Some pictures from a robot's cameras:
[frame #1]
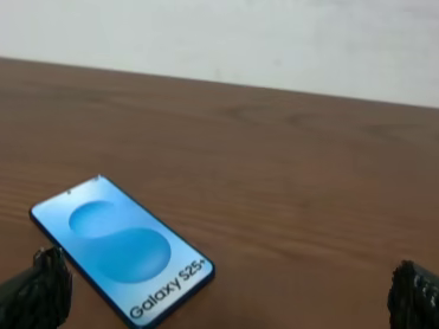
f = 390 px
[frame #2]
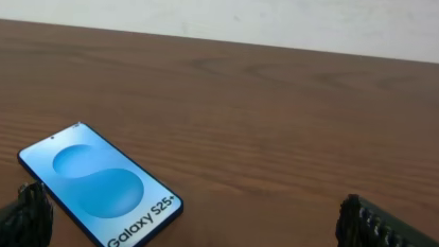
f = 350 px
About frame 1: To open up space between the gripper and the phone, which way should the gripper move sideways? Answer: right
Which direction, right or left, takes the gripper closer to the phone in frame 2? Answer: left
